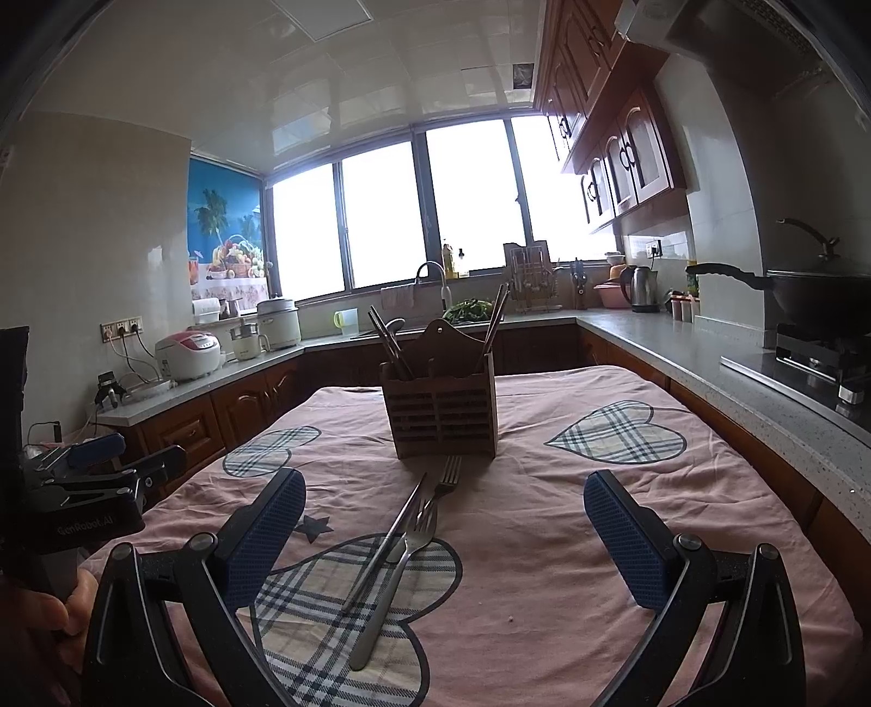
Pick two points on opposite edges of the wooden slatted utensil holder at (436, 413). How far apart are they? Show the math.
Actual size ~ 14.5 cm
Edges: (388, 413), (495, 405)
Apparent size = sqrt((495 - 388)**2 + (413 - 405)**2) = 107 px
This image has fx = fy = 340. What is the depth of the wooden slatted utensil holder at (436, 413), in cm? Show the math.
Distance from the camera = focal length * actual size / apparent size = 340 * 14.5 / 107 = 46.1 cm
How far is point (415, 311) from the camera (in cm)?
211.0
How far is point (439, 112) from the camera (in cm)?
182.0
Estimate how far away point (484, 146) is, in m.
1.986
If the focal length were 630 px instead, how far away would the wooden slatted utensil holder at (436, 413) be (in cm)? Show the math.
Distance from the camera = focal length * actual size / apparent size = 630 * 14.5 / 107 = 85.4 cm
